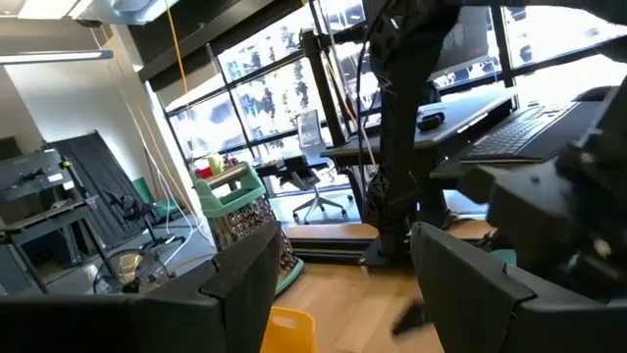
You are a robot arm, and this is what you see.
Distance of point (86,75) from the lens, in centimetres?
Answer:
approximately 421.7 cm
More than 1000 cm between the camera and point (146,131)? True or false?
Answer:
false
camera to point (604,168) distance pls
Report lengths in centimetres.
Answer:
approximately 20.0 cm
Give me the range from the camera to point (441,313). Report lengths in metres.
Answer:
approximately 0.085 m
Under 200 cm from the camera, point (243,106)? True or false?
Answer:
false
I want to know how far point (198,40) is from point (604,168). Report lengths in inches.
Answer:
approximately 176.2 in
